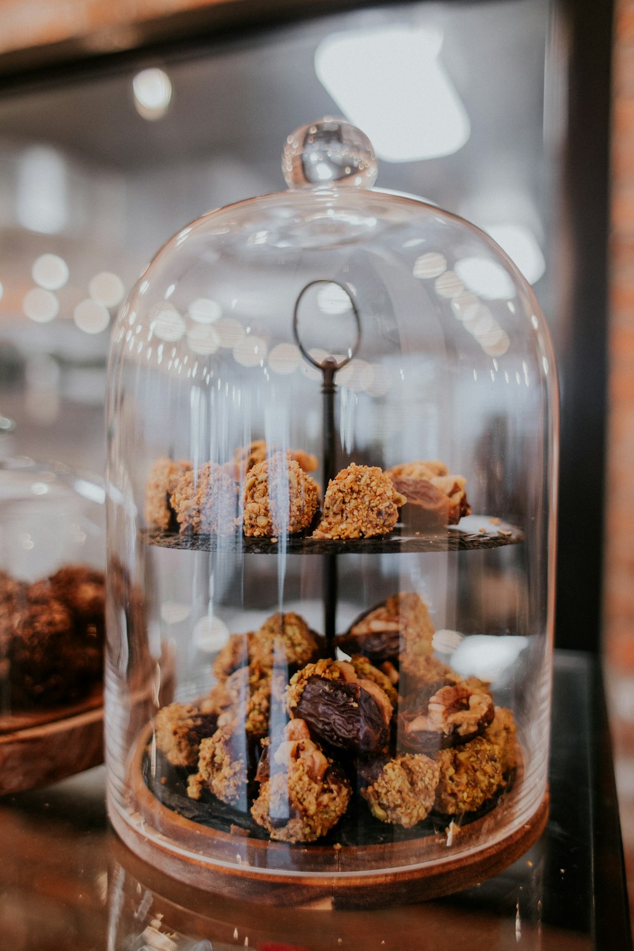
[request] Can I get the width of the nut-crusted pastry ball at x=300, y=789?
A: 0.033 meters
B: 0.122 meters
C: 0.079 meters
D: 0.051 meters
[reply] D
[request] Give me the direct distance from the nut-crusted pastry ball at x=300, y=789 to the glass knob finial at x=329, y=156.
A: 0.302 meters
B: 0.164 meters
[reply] A
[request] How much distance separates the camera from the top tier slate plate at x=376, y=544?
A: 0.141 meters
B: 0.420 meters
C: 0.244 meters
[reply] B
